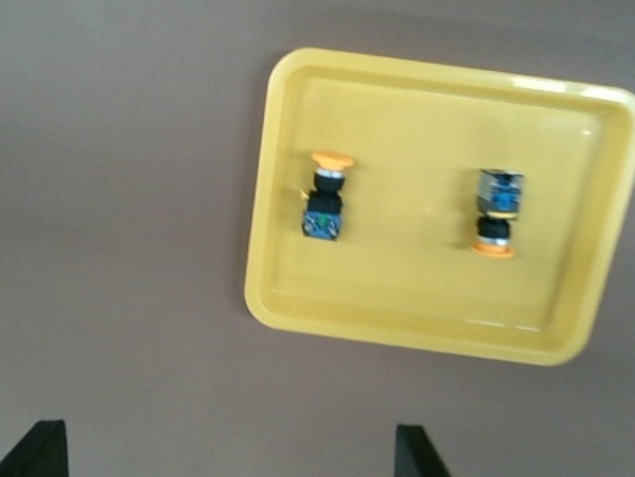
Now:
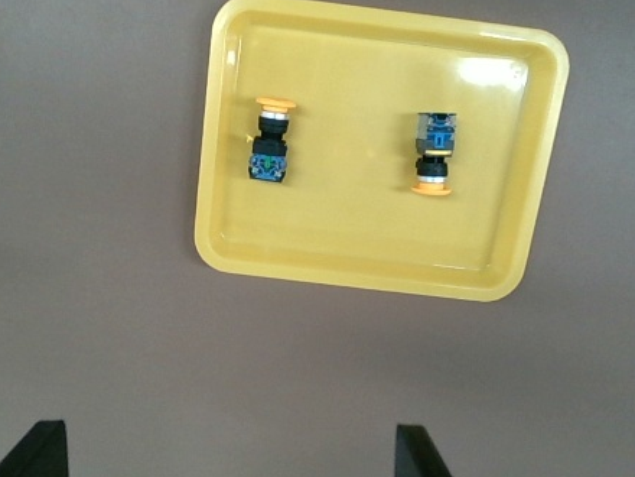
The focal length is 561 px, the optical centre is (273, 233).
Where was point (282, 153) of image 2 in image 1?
[337, 211]
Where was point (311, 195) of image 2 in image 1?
[364, 251]
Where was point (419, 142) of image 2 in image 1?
[480, 200]
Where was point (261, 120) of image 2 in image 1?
[317, 178]
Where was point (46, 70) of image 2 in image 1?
[97, 120]
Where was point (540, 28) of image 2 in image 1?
[617, 85]
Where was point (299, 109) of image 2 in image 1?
[356, 164]
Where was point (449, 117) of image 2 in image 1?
[515, 179]
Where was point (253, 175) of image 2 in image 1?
[306, 232]
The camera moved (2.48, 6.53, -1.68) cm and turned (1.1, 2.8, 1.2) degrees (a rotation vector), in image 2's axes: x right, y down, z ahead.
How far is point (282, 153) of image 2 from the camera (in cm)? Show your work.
In image 1: (337, 211)
Lens distortion: small
Corrected for the turn = (337, 211) rotated by (-1.1, -2.8, -1.2) degrees = (309, 221)
Shift in y = 221 − 153 = 68 px
Pixels from centre = 221 − 233 = -12 px
Depth = (focal length × move down − pixels from centre × move ahead) / shift = (561 × 6.53 − (-12) × (-1.68)) / 68 = (3663.33 − 20.16) / 68 = 3643.17 / 68 = 53.6 cm
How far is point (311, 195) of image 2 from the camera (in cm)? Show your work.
In image 1: (364, 251)
Lens distortion: small
Corrected for the turn = (364, 251) rotated by (-1.1, -2.8, -1.2) degrees = (337, 260)
Shift in y = 260 − 195 = 65 px
Pixels from centre = 260 − 233 = 27 px
Depth = (focal length × move down − pixels from centre × move ahead) / shift = (561 × 6.53 − 27 × (-1.68)) / 65 = (3663.33 − (-45.36)) / 65 = 3708.69 / 65 = 57.1 cm
